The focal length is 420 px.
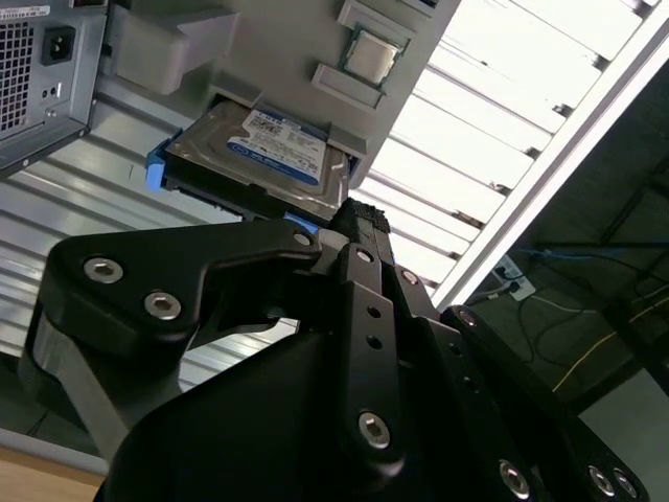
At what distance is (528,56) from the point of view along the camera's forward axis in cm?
32.0

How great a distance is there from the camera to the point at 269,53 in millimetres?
318

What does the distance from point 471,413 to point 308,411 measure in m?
0.030

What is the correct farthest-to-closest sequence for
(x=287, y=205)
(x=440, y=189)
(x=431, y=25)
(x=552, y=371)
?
(x=552, y=371), (x=440, y=189), (x=431, y=25), (x=287, y=205)

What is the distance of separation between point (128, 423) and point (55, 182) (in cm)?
41.6

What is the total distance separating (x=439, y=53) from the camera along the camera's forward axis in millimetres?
321

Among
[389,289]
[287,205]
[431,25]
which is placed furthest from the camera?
[431,25]

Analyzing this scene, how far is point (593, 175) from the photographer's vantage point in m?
1.209

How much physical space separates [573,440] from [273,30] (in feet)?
1.044

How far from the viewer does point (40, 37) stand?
0.270m

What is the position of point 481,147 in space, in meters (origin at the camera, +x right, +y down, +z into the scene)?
(0.129, -0.088, 0.359)

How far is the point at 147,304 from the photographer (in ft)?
0.231

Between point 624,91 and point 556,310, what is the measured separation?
1.352 m

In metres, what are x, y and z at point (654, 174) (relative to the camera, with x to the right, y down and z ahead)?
(0.940, -0.219, 1.195)

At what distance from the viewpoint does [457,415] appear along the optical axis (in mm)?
74

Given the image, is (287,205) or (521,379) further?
(287,205)

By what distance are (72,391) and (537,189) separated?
0.392 m

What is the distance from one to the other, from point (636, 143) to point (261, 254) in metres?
1.402

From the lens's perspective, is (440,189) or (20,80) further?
(440,189)

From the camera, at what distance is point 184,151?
0.701ft

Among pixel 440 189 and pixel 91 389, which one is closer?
pixel 91 389

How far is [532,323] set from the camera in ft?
5.054

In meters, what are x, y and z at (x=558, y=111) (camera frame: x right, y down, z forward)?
(0.188, -0.115, 0.342)
